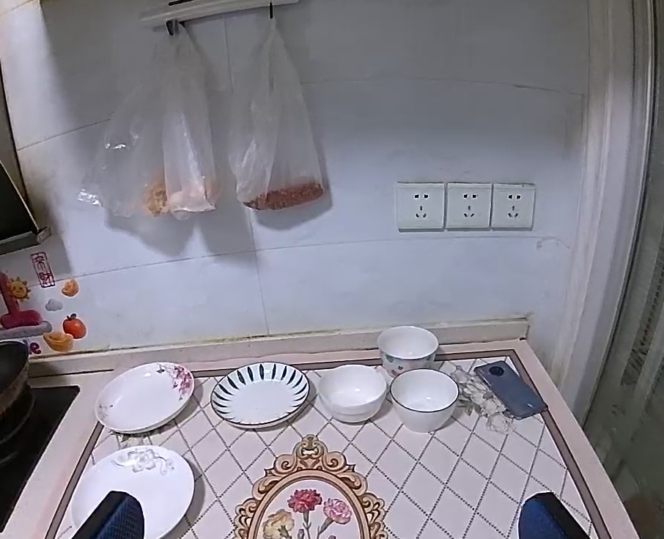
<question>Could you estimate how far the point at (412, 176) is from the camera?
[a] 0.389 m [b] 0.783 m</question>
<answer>[b]</answer>
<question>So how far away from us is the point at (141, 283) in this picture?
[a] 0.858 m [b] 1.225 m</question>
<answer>[a]</answer>
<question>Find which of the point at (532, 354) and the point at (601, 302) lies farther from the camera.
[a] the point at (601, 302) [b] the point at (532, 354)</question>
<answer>[b]</answer>
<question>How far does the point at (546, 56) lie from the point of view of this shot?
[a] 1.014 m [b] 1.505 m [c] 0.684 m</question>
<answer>[c]</answer>
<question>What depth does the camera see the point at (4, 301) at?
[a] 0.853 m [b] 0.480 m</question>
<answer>[a]</answer>
